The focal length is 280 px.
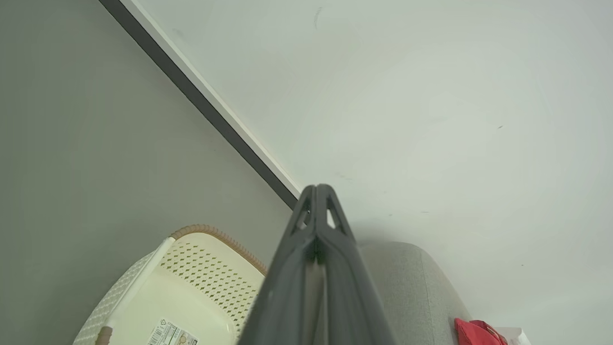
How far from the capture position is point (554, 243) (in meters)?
0.79

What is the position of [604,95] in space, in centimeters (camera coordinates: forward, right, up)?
(52.8, 61.6, 16.1)

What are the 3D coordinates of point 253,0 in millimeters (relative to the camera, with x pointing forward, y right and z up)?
(527, -100, 325)

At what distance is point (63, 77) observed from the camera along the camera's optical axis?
466mm

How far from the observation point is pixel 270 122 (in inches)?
26.73

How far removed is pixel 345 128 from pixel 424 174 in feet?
0.80

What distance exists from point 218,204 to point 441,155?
0.55 metres

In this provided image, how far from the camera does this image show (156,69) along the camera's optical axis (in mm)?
633

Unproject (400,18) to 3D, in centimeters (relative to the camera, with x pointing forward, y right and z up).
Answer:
(50.9, 17.4, 28.5)

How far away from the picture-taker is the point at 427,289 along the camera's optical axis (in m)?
0.62

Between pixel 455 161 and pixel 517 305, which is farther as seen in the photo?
pixel 517 305

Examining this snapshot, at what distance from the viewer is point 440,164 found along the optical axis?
68.2 cm

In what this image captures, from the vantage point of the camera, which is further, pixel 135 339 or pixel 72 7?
pixel 72 7

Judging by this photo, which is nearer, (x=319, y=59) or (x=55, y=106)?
(x=55, y=106)

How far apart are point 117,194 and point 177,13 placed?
37.3 cm

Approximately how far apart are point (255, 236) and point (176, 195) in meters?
0.22

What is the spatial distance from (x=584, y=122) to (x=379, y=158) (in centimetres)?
44.8

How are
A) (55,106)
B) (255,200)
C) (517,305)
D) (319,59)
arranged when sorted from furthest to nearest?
(517,305) > (255,200) > (319,59) > (55,106)

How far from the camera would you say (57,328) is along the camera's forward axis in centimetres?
33.6

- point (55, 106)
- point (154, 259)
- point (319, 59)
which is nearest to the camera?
point (154, 259)

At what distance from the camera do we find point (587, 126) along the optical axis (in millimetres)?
570

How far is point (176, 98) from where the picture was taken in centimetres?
65.1

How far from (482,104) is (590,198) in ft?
1.46
